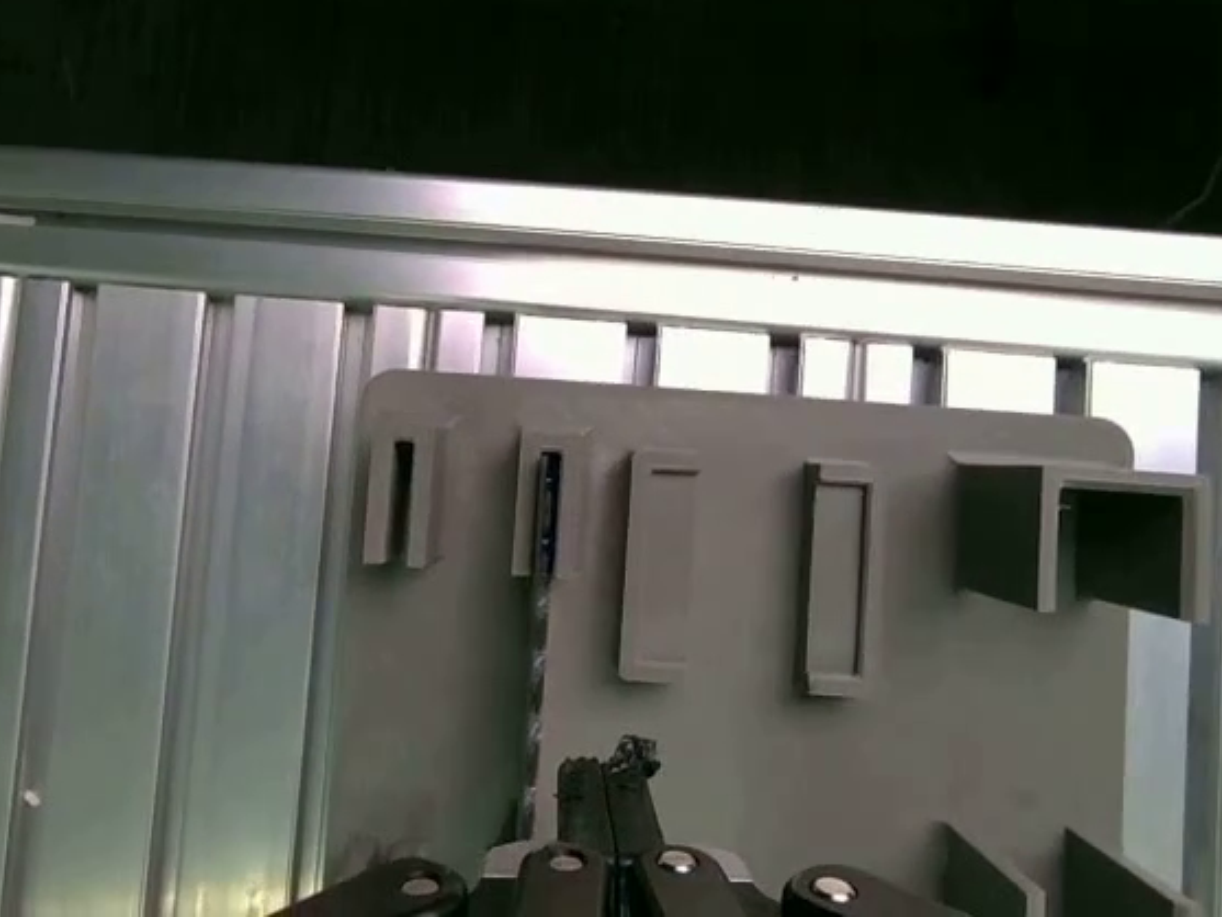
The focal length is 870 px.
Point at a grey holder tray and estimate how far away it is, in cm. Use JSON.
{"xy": [845, 604], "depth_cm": 22.2}
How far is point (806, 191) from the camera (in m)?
1.048
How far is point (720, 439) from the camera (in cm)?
23.2
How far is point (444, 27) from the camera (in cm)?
106.2
